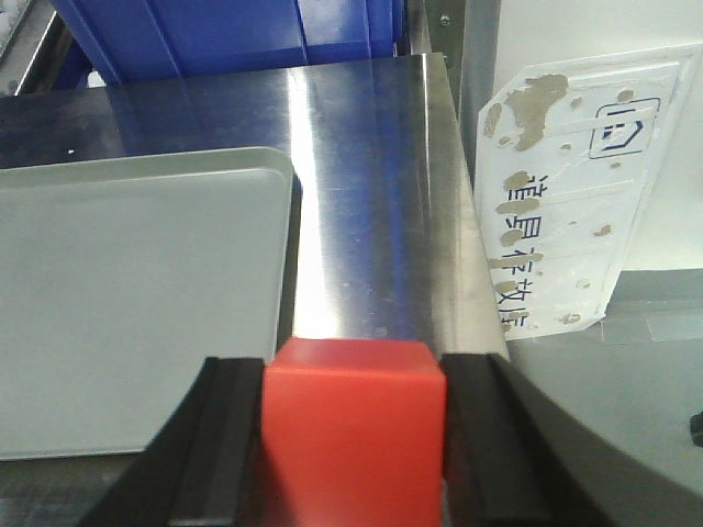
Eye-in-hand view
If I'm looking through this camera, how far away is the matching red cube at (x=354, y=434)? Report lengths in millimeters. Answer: 95 millimeters
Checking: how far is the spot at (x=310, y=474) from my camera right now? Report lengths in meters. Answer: 0.096 meters
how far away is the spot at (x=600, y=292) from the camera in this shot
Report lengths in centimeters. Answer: 111.8 centimeters
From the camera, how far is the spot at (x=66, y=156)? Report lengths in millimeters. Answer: 498 millimeters
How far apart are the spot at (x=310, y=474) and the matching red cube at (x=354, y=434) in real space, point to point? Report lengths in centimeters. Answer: 1.1 centimeters
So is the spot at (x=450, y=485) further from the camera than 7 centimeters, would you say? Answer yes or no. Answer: yes
